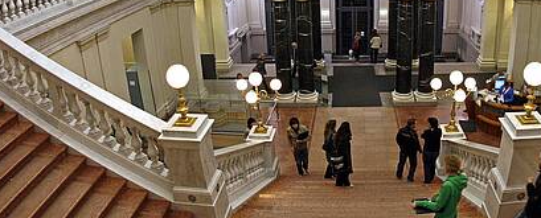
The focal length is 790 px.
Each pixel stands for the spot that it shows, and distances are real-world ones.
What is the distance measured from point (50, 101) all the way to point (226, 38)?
1388 cm

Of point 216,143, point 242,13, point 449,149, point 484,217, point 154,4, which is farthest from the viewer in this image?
point 242,13

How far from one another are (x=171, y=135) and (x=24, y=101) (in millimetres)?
2080

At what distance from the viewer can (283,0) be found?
1878 cm

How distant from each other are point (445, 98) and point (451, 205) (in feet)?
41.1

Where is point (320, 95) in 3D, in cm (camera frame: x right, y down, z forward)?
(128, -33, 1994)

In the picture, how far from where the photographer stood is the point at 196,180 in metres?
8.46

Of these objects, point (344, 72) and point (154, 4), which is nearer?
point (154, 4)

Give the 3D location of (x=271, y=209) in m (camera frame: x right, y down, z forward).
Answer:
(0.02, 1.19, 9.37)

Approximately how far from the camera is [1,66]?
9708mm

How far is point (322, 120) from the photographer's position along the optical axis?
58.7 ft

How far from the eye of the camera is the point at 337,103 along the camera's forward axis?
19260mm

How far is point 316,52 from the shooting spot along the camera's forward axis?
21.8m

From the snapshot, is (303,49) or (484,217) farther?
(303,49)

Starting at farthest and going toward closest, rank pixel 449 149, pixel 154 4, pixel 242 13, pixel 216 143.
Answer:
pixel 242 13
pixel 154 4
pixel 216 143
pixel 449 149

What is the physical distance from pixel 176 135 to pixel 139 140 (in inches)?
28.2

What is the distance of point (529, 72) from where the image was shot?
287 inches

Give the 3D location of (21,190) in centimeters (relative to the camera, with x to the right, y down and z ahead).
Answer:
(-235, 78, 779)

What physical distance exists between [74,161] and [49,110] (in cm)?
81

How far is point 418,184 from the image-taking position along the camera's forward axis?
11271 millimetres

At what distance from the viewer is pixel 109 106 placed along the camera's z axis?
8.70 m

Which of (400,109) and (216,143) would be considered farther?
(400,109)

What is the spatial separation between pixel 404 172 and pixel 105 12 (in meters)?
6.43
